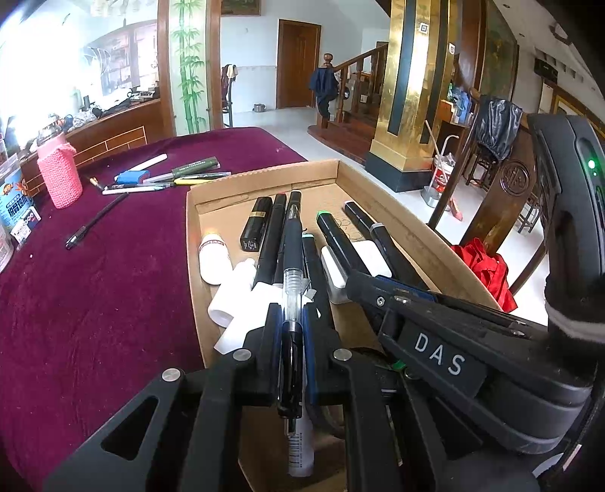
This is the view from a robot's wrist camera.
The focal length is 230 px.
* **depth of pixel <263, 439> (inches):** 4.3
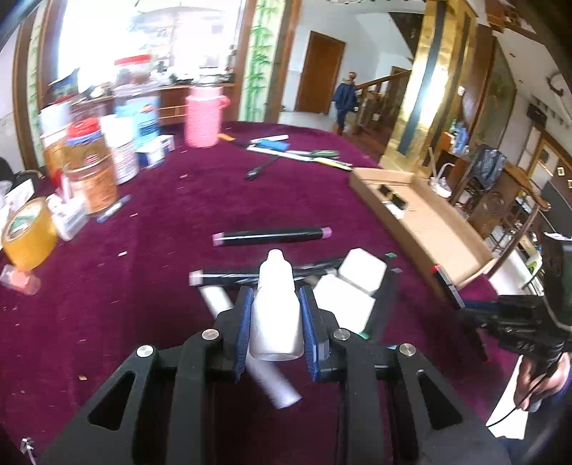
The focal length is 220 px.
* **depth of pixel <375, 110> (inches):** 119.0
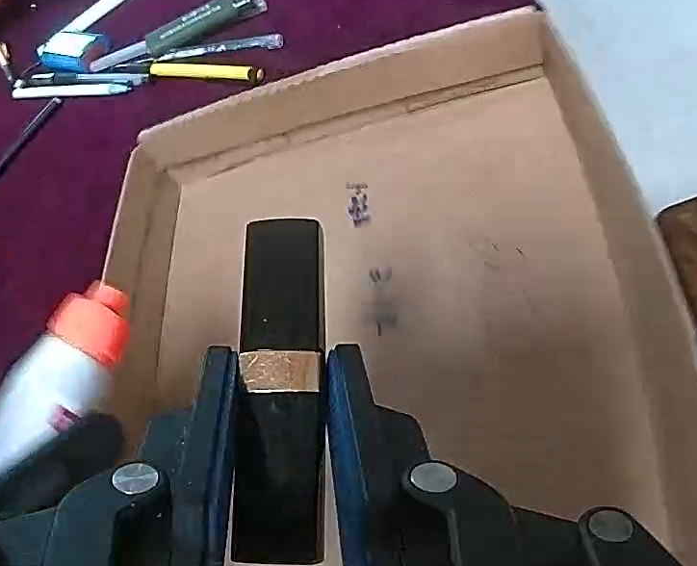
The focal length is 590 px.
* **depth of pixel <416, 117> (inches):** 10.4
